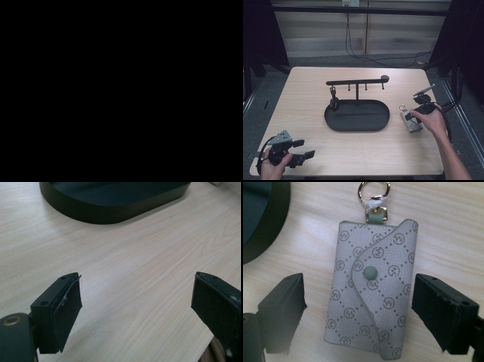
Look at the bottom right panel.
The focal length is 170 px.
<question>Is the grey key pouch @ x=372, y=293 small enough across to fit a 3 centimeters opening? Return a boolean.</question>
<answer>false</answer>
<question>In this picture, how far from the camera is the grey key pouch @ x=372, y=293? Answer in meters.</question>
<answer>It's about 0.123 meters away.</answer>
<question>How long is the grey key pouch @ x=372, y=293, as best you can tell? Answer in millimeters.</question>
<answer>Looks like 100 millimeters.</answer>
